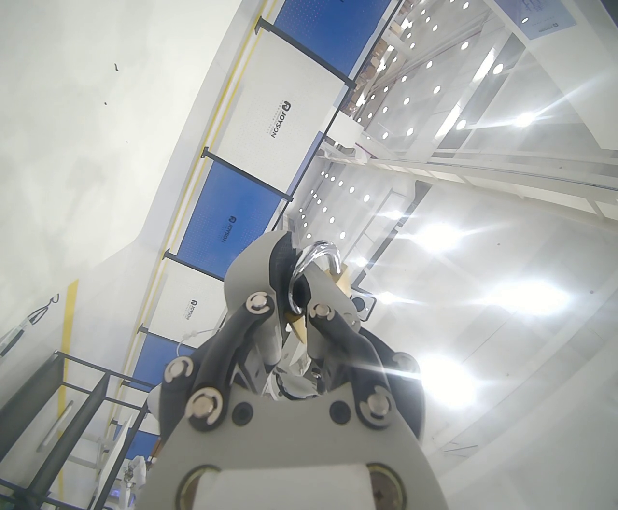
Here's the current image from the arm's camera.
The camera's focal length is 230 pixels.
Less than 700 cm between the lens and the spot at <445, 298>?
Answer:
Yes.
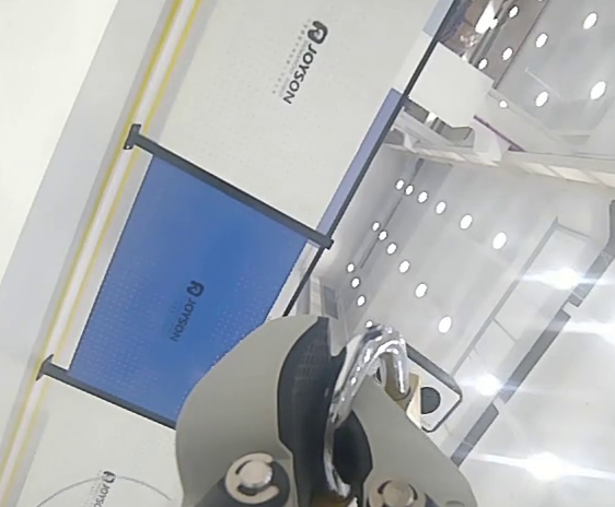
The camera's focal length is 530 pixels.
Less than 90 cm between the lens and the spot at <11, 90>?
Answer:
Yes.
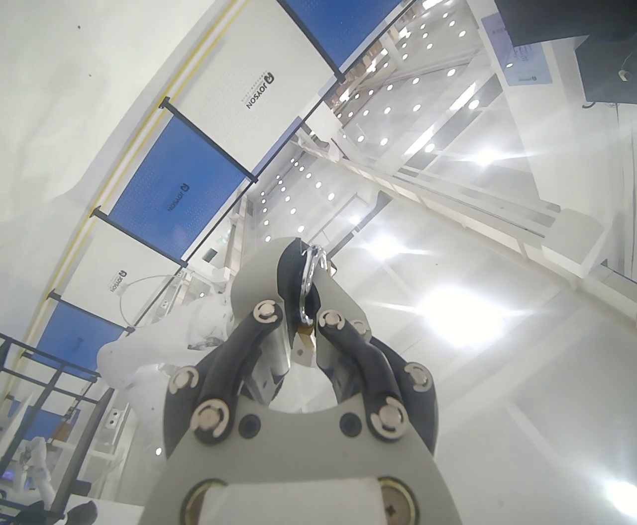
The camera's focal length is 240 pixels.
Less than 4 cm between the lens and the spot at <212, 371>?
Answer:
No.
